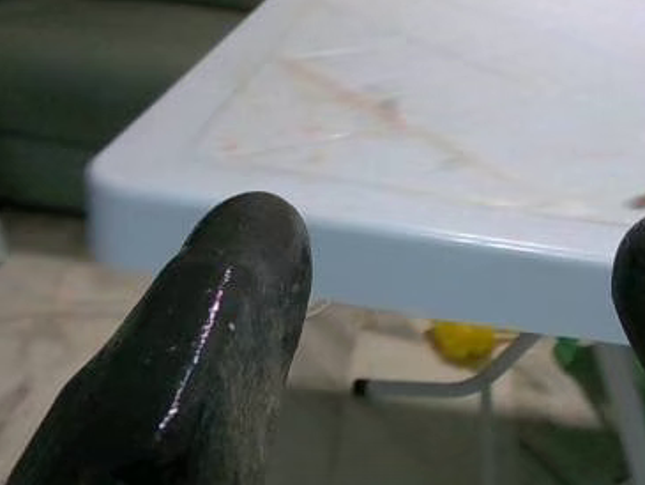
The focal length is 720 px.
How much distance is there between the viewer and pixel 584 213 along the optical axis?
314 mm

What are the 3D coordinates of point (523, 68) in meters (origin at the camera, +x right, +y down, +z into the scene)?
(0.141, -0.122, 0.484)

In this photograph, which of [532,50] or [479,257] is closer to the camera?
[479,257]

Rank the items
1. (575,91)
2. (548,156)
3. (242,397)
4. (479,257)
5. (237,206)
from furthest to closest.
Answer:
1. (575,91)
2. (548,156)
3. (479,257)
4. (237,206)
5. (242,397)

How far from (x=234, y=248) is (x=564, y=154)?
318 millimetres

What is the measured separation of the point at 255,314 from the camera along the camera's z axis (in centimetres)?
7.7

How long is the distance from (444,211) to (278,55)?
0.200 metres

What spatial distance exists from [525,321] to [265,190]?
12.1 cm

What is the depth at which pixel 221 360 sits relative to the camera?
0.222 ft

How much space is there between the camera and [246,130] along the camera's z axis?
35.8cm

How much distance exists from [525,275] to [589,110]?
18.3 centimetres

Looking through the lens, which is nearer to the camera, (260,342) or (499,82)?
(260,342)

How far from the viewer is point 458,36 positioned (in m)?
0.534

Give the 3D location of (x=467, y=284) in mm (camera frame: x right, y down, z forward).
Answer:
(59, 17, 292)

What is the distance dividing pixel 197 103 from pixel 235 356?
0.323 m

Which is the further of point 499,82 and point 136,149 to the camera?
point 499,82

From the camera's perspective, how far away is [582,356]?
1.233m

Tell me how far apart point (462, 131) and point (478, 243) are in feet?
0.361

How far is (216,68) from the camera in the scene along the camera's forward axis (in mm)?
424

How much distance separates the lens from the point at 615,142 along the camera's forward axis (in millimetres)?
384

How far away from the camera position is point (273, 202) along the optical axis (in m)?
0.102

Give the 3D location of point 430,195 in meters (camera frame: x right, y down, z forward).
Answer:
(0.048, -0.021, 0.318)

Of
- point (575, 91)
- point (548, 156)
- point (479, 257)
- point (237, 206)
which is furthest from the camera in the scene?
point (575, 91)
